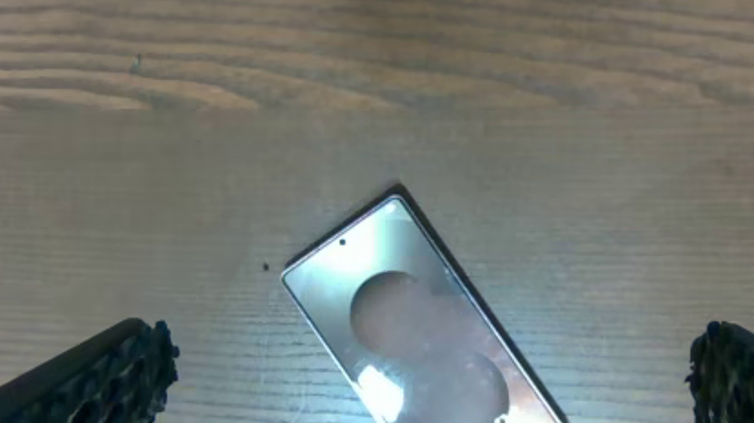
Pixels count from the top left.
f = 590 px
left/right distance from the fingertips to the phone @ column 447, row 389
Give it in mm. 8 millimeters to the right
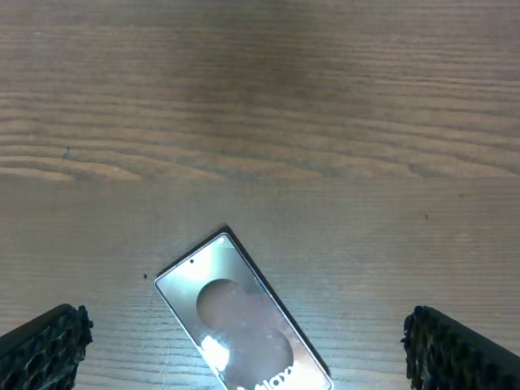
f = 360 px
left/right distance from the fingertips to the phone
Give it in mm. 20 millimeters to the left
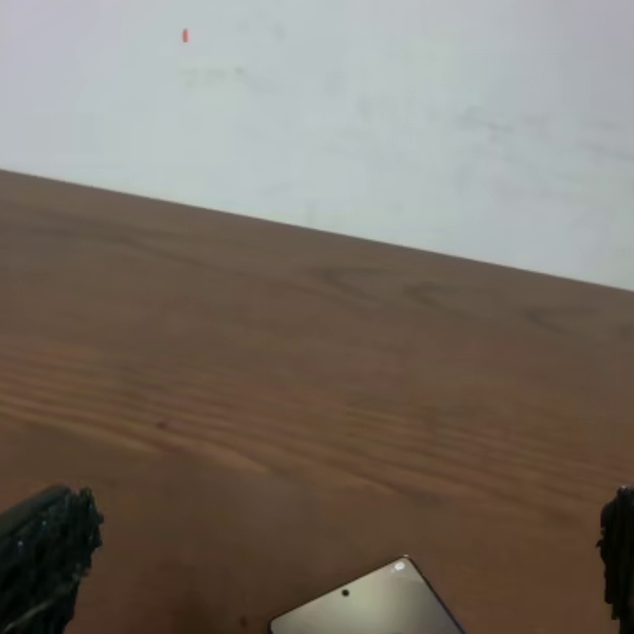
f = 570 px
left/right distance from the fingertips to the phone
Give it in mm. 17 millimeters to the right
